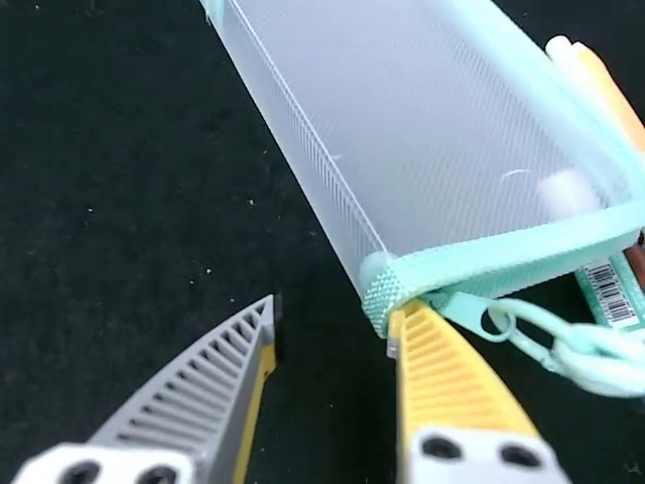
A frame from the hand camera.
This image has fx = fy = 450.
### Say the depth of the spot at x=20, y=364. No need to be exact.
18 centimetres.

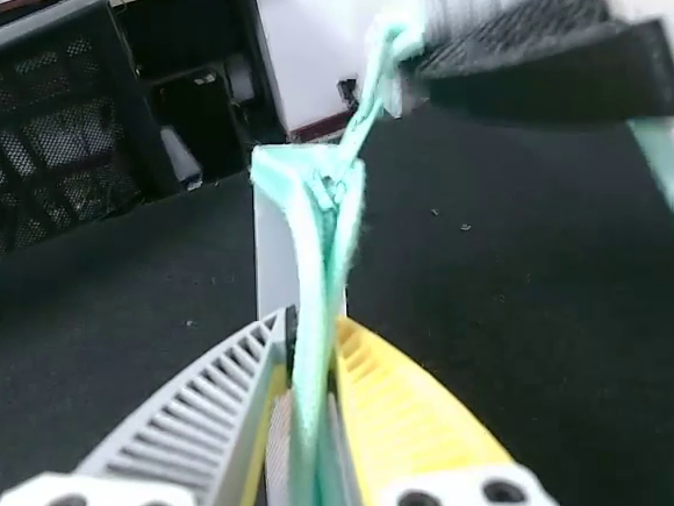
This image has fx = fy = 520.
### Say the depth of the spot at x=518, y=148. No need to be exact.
49 centimetres.

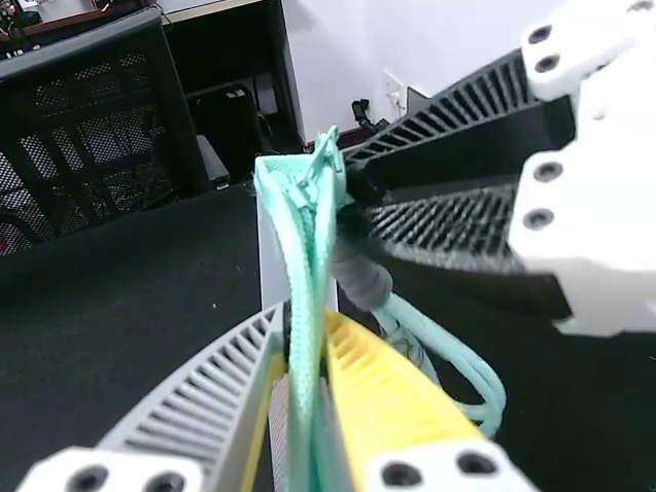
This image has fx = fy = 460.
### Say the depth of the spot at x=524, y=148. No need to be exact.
13 centimetres.

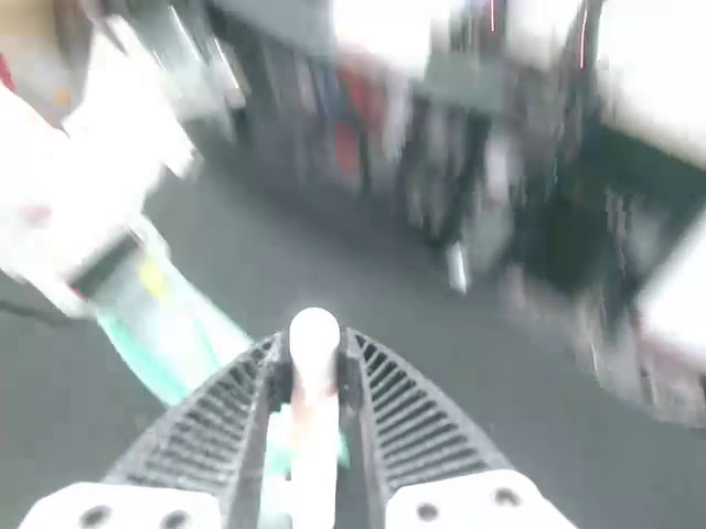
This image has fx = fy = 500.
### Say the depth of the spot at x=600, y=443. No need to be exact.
44 centimetres.

